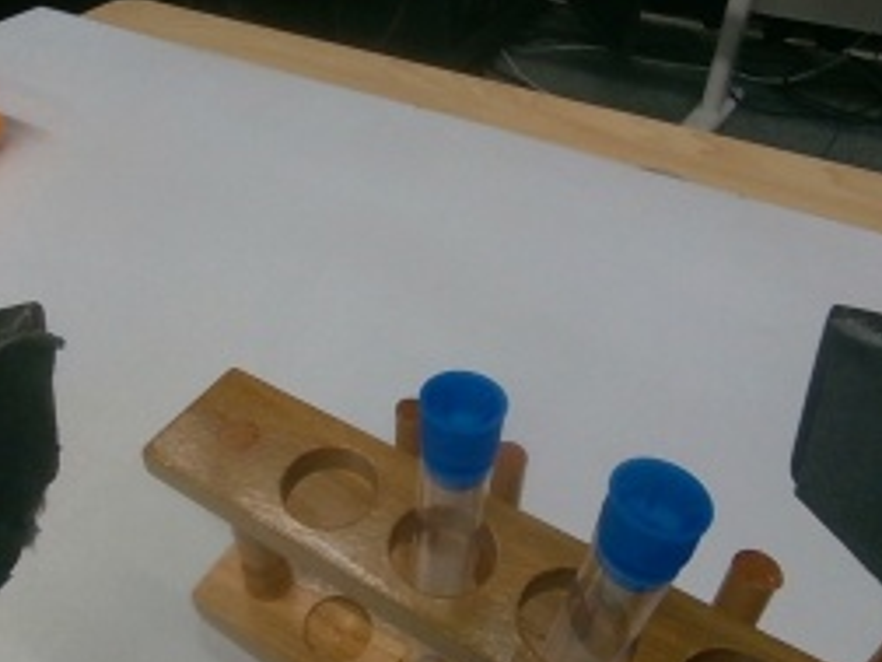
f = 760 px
1. Compared with panning right, does panning the camera left carry less or more chance of the blue-capped test tube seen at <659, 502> blocking the middle of the view?
Less.
2. If the blue-capped test tube were moved halfway toward the blue cap seen at <463, 401>, would it then be left of the blue cap seen at <463, 401> in the camera's view?
No.
3. If a loop walks image rows from top to bottom, which of the blue-capped test tube or the blue cap seen at <463, 401> does it hit first?
The blue cap.
